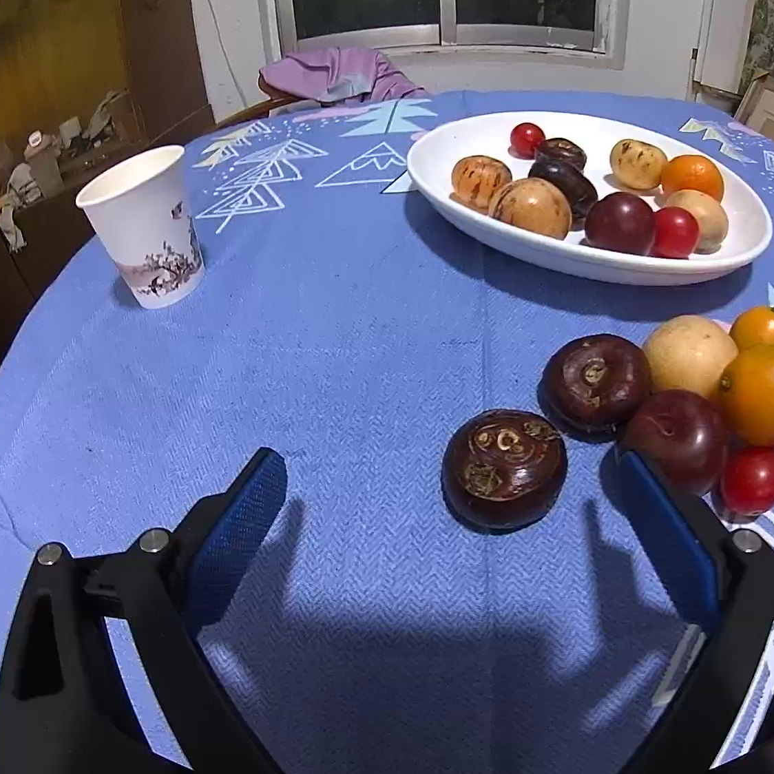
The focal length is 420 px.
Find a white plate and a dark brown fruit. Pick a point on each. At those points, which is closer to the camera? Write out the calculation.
White plate: pixel (743, 208), depth ≈ 24.3 cm
Dark brown fruit: pixel (503, 469), depth ≈ 12.4 cm
Comparison: 12.4 < 24.3
Closer: dark brown fruit
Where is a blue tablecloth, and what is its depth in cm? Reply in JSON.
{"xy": [319, 366], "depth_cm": 18.2}
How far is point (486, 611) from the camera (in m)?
0.110
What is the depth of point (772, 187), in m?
0.344
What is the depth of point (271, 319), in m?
0.205
